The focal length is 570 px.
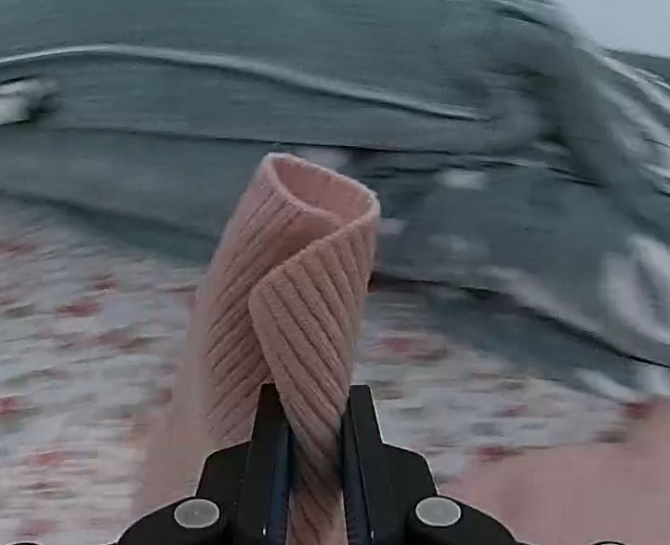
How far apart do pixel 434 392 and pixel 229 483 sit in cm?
32.9

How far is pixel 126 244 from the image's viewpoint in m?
0.500

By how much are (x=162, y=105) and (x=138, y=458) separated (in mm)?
247

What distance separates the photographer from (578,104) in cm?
39.2

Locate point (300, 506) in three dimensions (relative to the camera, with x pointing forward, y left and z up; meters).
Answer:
(0.113, 0.007, -0.049)

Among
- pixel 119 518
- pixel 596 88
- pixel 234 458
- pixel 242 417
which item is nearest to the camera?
pixel 234 458

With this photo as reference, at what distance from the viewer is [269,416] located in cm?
10.9

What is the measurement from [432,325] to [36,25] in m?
0.405

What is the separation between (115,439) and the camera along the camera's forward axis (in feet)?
1.085

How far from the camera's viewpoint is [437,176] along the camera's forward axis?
0.404m

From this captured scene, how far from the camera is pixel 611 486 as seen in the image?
0.339 meters

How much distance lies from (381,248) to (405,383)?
0.329ft

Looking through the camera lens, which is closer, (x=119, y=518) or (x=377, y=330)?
(x=119, y=518)

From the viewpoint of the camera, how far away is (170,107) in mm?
395

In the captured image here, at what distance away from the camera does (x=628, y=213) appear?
0.390 meters

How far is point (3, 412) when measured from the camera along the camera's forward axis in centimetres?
33.1

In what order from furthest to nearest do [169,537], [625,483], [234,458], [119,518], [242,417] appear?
[625,483] → [119,518] → [242,417] → [234,458] → [169,537]

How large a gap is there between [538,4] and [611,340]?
0.955 feet

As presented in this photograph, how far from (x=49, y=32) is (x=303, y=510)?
16.56 inches

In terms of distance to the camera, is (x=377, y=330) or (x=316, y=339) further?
(x=377, y=330)

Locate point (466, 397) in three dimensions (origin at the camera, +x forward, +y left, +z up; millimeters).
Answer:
(401, -96, -90)

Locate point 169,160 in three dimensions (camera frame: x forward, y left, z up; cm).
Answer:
(42.0, 12.6, 8.5)

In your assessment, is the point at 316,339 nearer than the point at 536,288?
Yes
